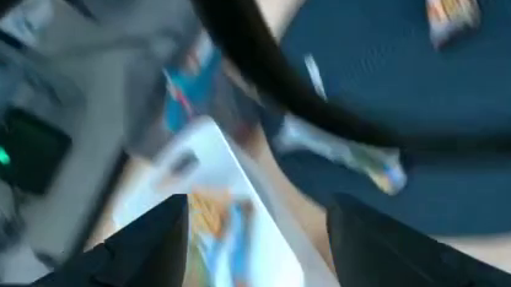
the white tray at (234, 239) distance along gripper axis:
195 millimeters
vertical error from the gripper's centerline to the white tray at (234, 239), wrist view:
down: 138 millimeters
the white tray at (234, 239) L-R distance from jaws:
left: 2 millimeters
